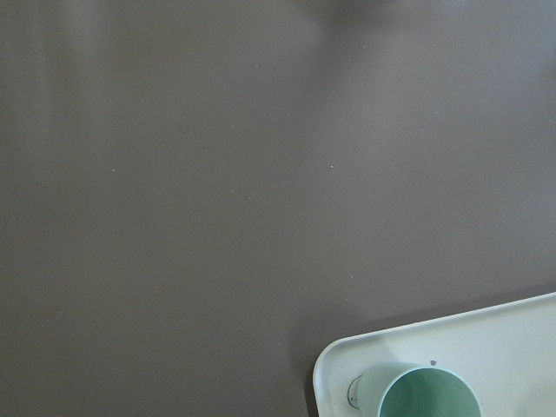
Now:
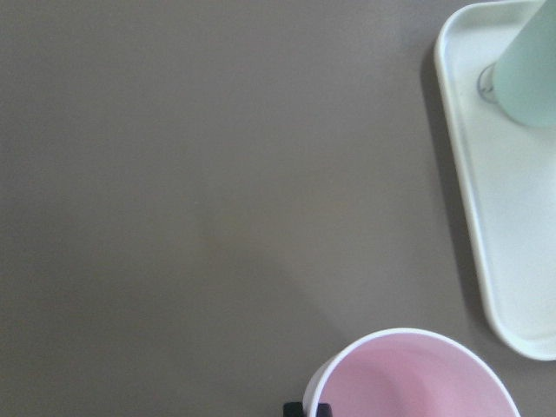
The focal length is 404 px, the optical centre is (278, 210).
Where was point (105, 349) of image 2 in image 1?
out of view
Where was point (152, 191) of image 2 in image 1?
out of view
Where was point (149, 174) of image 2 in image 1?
out of view
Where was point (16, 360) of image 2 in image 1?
out of view
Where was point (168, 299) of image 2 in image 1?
out of view
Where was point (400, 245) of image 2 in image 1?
out of view
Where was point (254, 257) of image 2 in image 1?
out of view
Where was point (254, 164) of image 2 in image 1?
out of view
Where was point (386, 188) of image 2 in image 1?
out of view
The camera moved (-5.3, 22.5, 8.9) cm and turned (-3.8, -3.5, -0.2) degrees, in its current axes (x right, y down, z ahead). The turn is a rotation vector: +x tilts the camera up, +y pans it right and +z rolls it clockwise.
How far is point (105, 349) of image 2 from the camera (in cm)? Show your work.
Match in image 1: out of view, so can't triangulate
Estimated depth ≈ 23.2 cm
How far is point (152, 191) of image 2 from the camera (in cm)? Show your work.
Match in image 1: out of view, so can't triangulate
Estimated depth ≈ 24.7 cm
